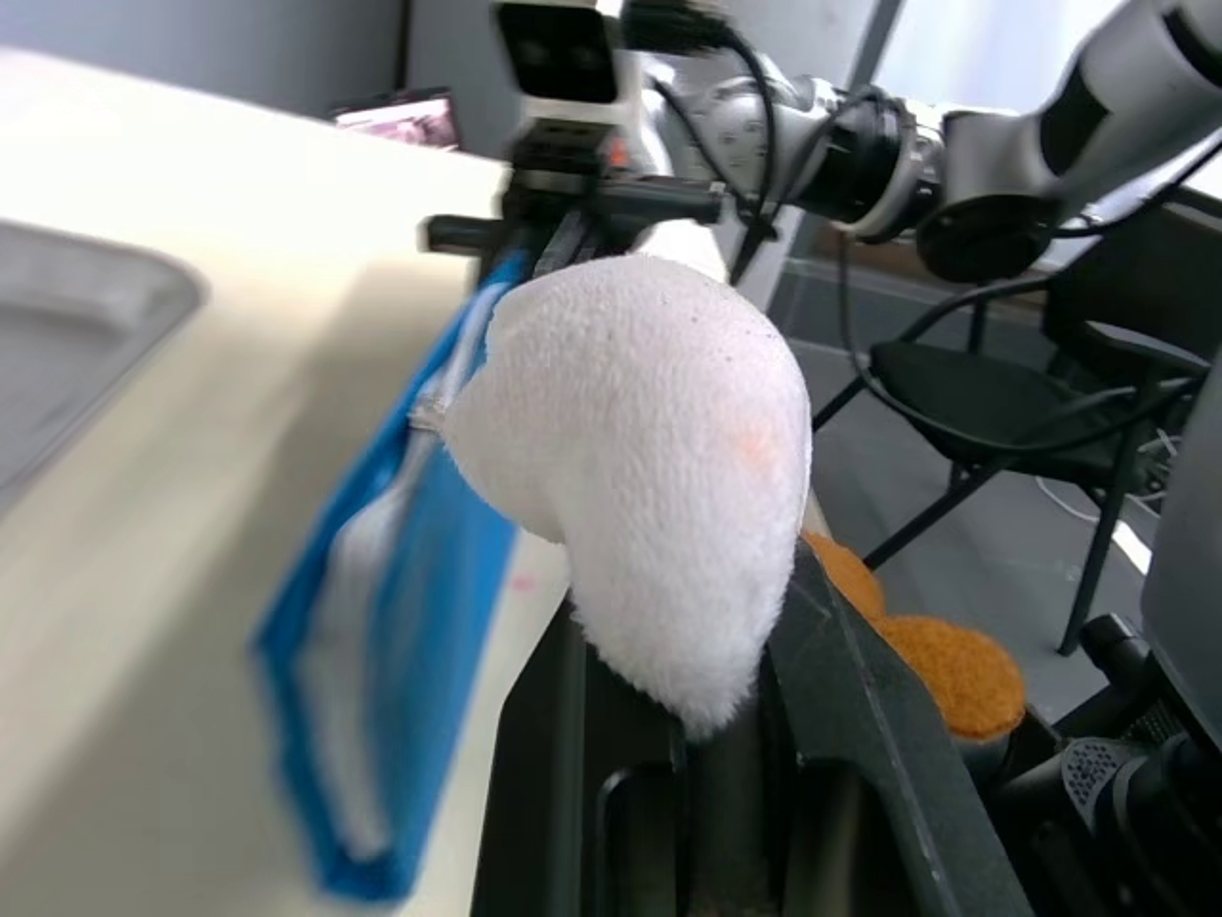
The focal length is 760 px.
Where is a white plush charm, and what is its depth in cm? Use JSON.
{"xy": [631, 421], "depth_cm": 6.4}
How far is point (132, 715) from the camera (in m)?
0.177
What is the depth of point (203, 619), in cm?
20.3
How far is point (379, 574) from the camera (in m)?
0.122
